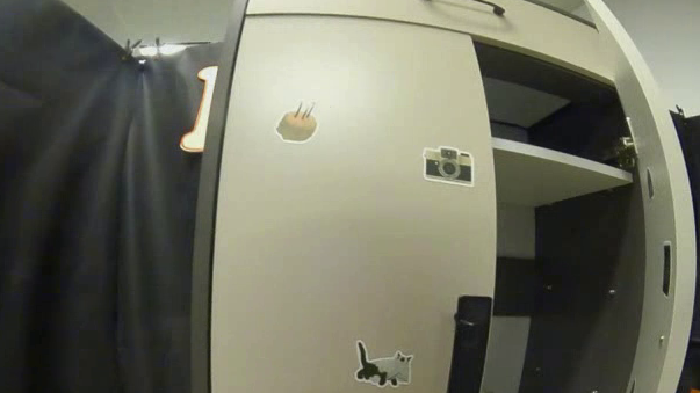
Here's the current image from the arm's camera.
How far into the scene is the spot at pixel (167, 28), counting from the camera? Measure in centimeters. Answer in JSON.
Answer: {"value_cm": 114.4}
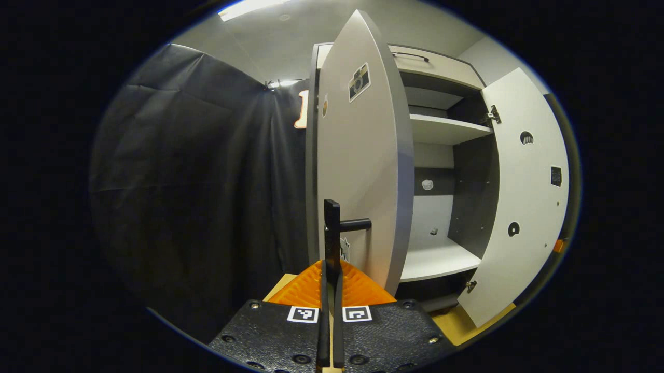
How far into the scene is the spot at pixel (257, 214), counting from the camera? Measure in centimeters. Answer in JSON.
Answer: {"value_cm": 86.5}
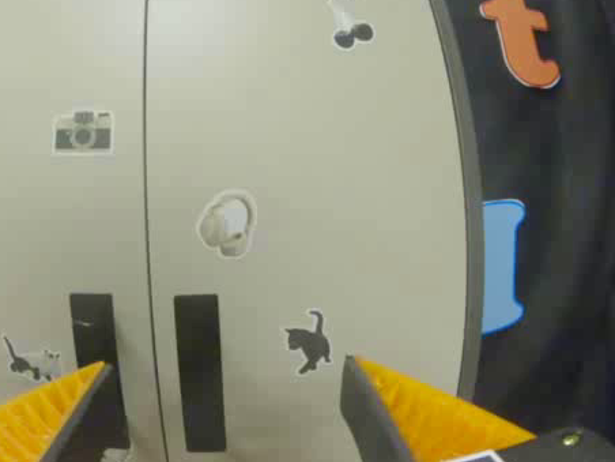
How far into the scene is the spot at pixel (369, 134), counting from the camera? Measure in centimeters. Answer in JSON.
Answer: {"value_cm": 32.4}
